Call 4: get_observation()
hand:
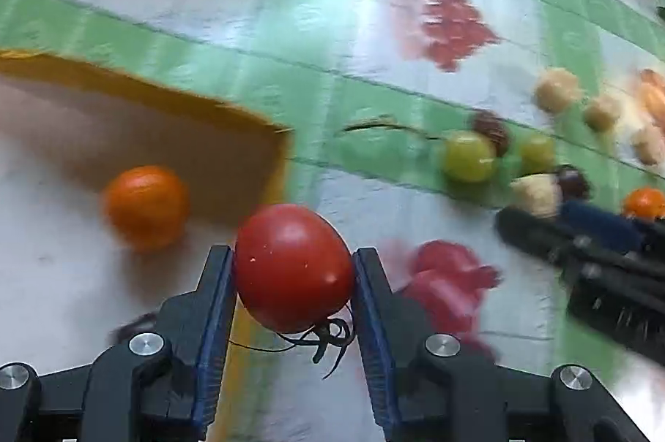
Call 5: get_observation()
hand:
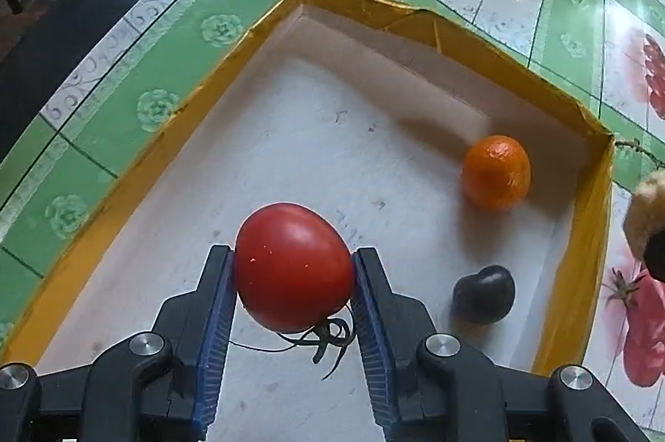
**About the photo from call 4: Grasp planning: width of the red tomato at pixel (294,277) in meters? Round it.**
0.03 m

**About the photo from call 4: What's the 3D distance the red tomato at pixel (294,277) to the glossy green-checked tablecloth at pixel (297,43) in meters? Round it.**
0.18 m

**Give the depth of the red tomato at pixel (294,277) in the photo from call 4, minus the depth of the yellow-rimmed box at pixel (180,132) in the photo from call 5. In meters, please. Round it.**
-0.08 m

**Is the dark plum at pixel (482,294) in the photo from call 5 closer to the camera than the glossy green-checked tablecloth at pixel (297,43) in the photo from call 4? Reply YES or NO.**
YES

